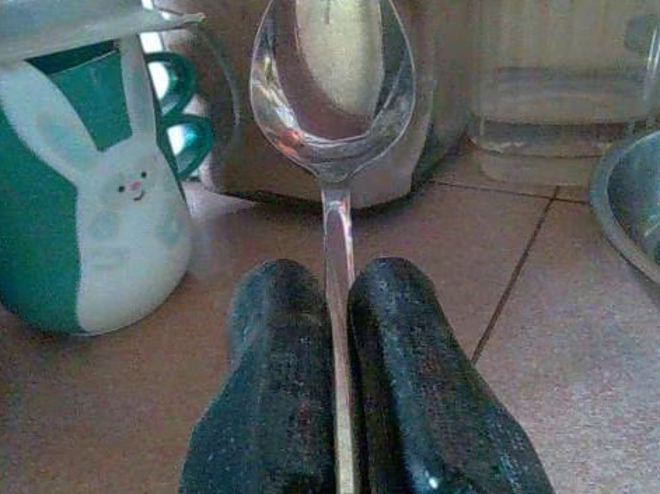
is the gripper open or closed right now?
it's closed, with its dark fingers pinched around a handle.
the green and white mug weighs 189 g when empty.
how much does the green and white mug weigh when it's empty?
it weighs 189 g when empty.
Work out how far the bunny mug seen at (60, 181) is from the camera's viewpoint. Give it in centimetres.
16.2 cm
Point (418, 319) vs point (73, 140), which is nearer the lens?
Point (418, 319)
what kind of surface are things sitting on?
they're on a brownish tiled surface with dark grout lines.
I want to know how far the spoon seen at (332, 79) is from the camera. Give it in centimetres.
13.3 cm
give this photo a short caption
gripper holding up a shiny spoon
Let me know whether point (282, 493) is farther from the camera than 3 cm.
Yes
